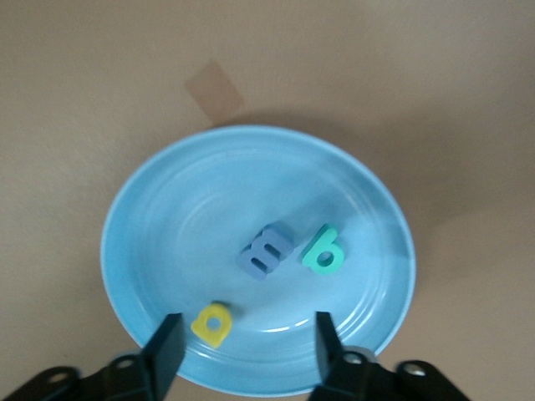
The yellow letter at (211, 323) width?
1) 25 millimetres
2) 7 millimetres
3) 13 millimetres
1)
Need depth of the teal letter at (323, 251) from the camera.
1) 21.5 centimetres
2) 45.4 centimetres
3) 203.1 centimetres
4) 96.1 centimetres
1)
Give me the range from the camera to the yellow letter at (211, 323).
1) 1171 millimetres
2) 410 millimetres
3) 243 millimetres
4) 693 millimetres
3)
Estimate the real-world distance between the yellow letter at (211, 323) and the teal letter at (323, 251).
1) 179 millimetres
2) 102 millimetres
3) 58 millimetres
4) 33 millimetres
2)
